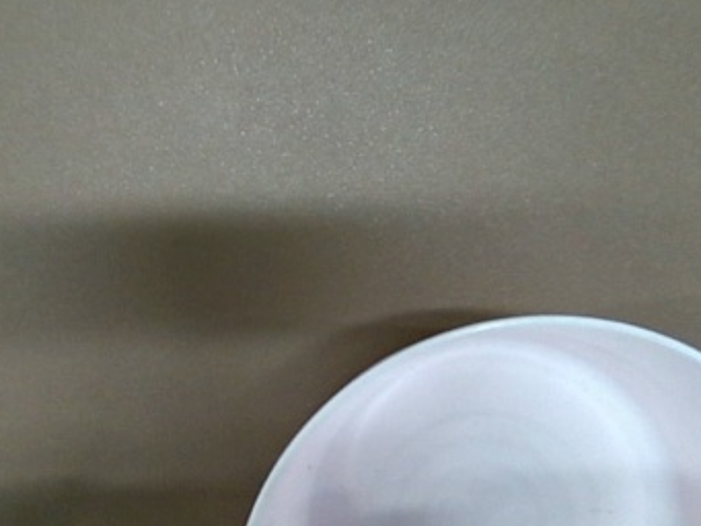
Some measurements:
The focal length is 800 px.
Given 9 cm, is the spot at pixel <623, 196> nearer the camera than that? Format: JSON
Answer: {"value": false}
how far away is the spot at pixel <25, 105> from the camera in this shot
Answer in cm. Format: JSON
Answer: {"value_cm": 18.4}
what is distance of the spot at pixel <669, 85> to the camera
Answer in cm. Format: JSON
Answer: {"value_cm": 20.0}
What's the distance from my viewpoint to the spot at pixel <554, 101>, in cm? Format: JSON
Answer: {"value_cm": 19.8}
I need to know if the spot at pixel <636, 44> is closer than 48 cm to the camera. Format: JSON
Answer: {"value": true}
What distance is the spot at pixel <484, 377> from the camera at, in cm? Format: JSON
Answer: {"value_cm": 20.3}
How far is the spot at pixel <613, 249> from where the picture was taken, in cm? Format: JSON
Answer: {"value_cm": 20.4}
